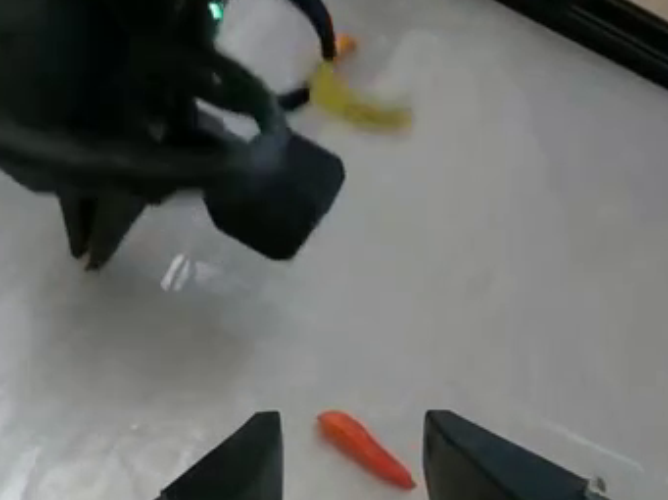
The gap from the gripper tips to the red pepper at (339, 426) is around 198 millimetres.
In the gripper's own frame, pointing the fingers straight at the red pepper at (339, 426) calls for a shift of 13 millimetres to the right and 89 millimetres down.
